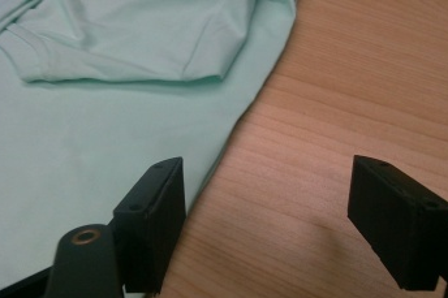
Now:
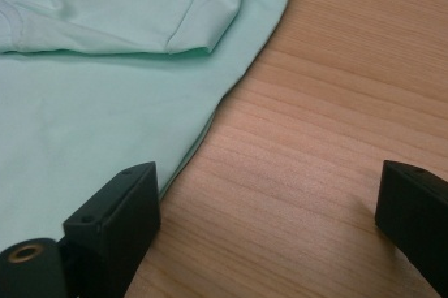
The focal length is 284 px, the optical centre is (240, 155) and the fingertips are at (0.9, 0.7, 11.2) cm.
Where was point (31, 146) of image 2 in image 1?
[64, 169]
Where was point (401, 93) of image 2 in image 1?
[397, 114]
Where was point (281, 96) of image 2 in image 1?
[289, 120]
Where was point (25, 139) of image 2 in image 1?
[57, 163]
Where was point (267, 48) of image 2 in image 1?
[274, 73]
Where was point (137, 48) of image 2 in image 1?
[156, 76]
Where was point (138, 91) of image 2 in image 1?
[158, 117]
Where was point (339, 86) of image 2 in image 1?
[340, 109]
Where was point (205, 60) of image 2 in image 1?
[217, 86]
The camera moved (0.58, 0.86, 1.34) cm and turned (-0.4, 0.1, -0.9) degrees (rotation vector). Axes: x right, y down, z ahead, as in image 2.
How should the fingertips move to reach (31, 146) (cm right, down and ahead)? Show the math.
Same point in image 1: (64, 169)
Lens distortion: small
Without the rotation = (64, 169) rotated by (0.4, -0.1, 0.9) degrees = (63, 164)
Shift in x = 63 − 31 = 32 px
Pixels from centre = 63 − 240 = -177 px
Depth = (focal length × move right − pixels from centre × move ahead) ÷ shift = (284 × 0.58 − (-177) × 1.34) ÷ 32 = (164.72 − (-237.18)) ÷ 32 = 401.9 ÷ 32 = 12.6 cm
Right of the camera = (x − centre x) × depth ÷ focal length = (31 − 240) × 12.6 ÷ 284 = -9.3 cm
Down from the camera = (y − centre y) × depth ÷ focal length = (146 − 155) × 12.6 ÷ 284 = -0.4 cm
From the fingertips = (right, down, depth) − fingertips = (-9.3, -0.4, 12.6) − (0.9, 0.7, 11.2) = (-10.2, -1.1, 1.4) cm
Between the fingers? no
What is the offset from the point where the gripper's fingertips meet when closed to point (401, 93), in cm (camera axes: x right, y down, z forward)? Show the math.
Same point in image 1: (397, 114)
Lens distortion: small
Without the rotation = (397, 114) rotated by (0.4, -0.1, 0.9) degrees = (397, 114)
Shift in y = 114 − 93 = 21 px
Pixels from centre = 114 − 155 = -41 px
Depth = (focal length × move down − pixels from centre × move ahead) ÷ shift = (284 × 0.86 − (-41) × 1.34) ÷ 21 = (244.24 − (-54.94)) ÷ 21 = 299.18 ÷ 21 = 14.2 cm
Right of the camera = (x − centre x) × depth ÷ focal length = (401 − 240) × 14.2 ÷ 284 = 8.0 cm
Down from the camera = (y − centre y) × depth ÷ focal length = (93 − 155) × 14.2 ÷ 284 = -3.1 cm
From the fingertips = (right, down, depth) − fingertips = (8.0, -3.1, 14.2) − (0.9, 0.7, 11.2) = (7.1, -3.8, 3.0) cm
Between the fingers? no
